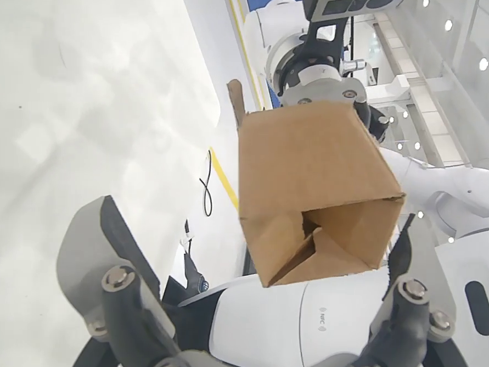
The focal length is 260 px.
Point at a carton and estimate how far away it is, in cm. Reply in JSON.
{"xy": [313, 182], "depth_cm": 13.5}
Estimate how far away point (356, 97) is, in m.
0.21
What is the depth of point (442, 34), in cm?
463.8
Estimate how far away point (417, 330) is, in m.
0.07
